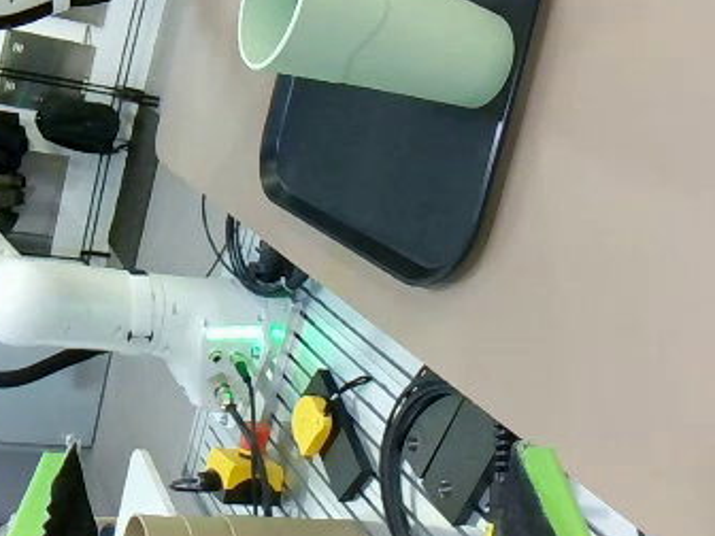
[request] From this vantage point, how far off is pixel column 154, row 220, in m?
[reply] 4.056
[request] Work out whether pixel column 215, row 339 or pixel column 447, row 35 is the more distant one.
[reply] pixel column 215, row 339
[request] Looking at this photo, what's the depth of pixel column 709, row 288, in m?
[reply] 0.347
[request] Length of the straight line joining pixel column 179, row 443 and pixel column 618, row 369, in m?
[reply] 3.204
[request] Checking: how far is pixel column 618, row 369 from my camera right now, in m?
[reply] 0.389
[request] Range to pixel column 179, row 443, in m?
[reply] 3.362
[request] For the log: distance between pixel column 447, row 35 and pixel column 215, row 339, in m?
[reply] 0.633
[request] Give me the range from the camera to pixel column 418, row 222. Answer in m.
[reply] 0.545
